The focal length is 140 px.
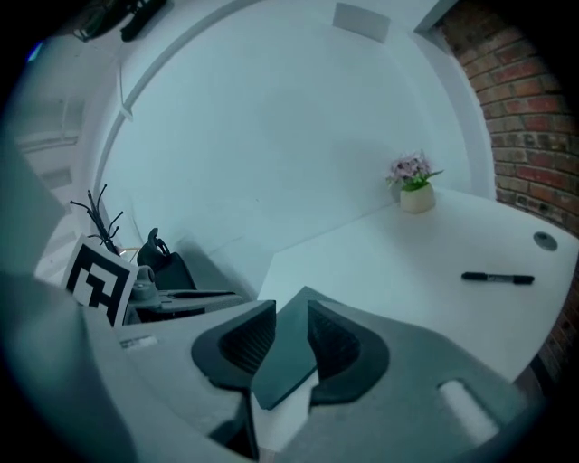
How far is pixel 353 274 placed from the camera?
305 mm

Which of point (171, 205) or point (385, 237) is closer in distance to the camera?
point (385, 237)

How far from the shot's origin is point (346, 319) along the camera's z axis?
0.067 metres

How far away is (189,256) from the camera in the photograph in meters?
0.752

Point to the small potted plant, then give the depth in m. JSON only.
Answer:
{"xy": [415, 191], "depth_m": 0.337}

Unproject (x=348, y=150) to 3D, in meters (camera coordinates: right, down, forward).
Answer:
(0.225, -0.311, 0.457)

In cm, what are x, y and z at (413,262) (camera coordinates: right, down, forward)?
(26.7, 6.8, 23.2)

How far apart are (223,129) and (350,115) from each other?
20.85 inches

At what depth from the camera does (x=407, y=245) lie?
283mm

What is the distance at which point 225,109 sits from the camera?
0.446m

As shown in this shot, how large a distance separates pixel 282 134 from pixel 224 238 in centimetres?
55.2

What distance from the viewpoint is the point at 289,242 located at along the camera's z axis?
2.043 ft

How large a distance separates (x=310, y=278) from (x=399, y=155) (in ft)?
1.944

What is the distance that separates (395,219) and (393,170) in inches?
6.57

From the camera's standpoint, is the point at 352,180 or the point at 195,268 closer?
the point at 352,180

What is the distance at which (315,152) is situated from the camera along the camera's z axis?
47.8 centimetres

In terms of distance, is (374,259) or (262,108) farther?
(262,108)

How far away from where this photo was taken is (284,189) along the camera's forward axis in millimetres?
543
